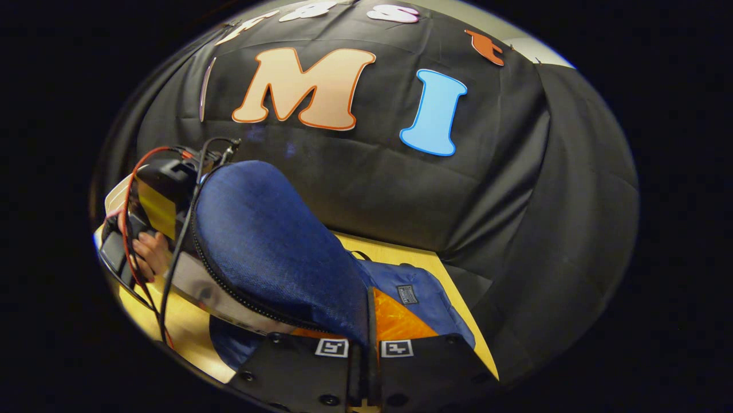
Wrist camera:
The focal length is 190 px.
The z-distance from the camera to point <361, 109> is 425 mm.
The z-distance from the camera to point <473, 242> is 652 mm.
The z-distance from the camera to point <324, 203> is 538 mm.
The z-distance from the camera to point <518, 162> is 523 mm.
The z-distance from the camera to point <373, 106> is 423 mm.
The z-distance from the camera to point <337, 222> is 567 mm.
